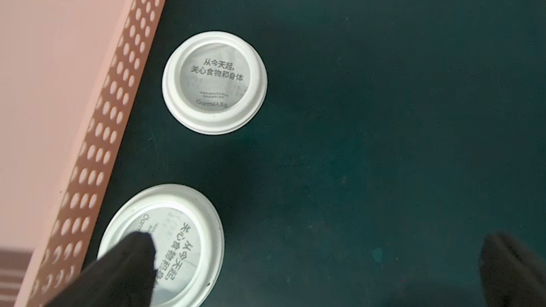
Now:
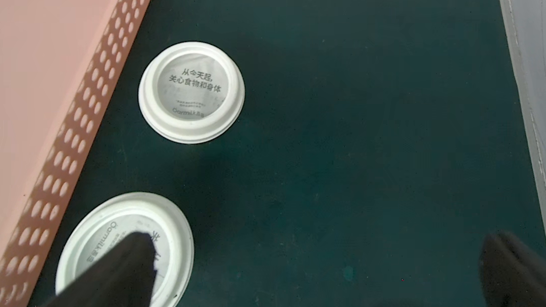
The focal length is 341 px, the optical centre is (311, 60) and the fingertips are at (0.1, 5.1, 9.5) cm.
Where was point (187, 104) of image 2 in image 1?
[210, 95]
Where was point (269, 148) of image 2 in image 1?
[295, 132]
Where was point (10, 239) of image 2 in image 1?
[52, 231]
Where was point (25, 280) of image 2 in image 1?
[72, 264]
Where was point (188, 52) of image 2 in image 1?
[208, 42]
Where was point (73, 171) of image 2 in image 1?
[107, 161]
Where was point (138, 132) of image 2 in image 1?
[166, 120]
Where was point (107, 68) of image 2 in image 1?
[132, 59]
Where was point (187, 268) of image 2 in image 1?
[218, 257]
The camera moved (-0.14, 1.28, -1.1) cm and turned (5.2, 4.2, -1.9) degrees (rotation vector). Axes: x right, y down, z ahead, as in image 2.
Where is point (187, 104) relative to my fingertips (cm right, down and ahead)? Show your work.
In image 1: (210, 95)
Lens distortion: small
Corrected for the turn = (210, 95) rotated by (-5.2, -4.2, 1.9) degrees = (179, 124)
Shift in y = 124 - 104 = 20 px
Pixels from centre = 124 - 60 = 64 px
Depth = (focal length * move down - pixels from centre * move ahead) / shift = (341 * 1.28 - 64 * (-1.1)) / 20 = (436.48 - (-70.4)) / 20 = 506.88 / 20 = 25.3 cm
Right of the camera ≈ -9.3 cm
Down from the camera ≈ 3.0 cm
From the fingertips = (right, down, depth) - fingertips = (-9.3, 3.0, 25.3) - (0.1, 5.1, 9.5) = (-9.4, -2.1, 15.8) cm
Would closing now pinch that exact spot? no
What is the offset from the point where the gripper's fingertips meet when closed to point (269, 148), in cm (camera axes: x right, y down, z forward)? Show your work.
In image 1: (295, 132)
Lens distortion: small
Corrected for the turn = (295, 132) rotated by (-5.2, -4.2, 1.9) degrees = (266, 165)
Shift in y = 165 - 148 = 17 px
Pixels from centre = 165 - 60 = 105 px
Depth = (focal length * move down - pixels from centre * move ahead) / shift = (341 * 1.28 - 105 * (-1.1)) / 17 = (436.48 - (-115.5)) / 17 = 551.98 / 17 = 32.5 cm
Right of the camera ≈ -4.0 cm
Down from the camera ≈ 7.8 cm
From the fingertips = (right, down, depth) - fingertips = (-4.0, 7.8, 32.5) - (0.1, 5.1, 9.5) = (-4.1, 2.7, 23.0) cm
Would closing now pinch that exact spot? no
